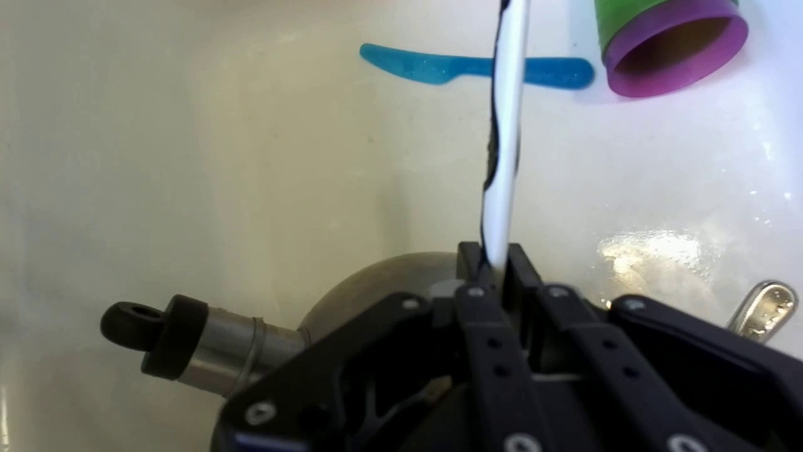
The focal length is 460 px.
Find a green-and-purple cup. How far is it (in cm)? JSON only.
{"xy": [652, 28], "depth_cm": 26.0}
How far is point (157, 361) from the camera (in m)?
0.196
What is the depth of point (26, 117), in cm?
23.8
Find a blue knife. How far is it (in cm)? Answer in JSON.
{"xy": [452, 66], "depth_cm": 35.1}
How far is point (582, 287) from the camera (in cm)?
31.2
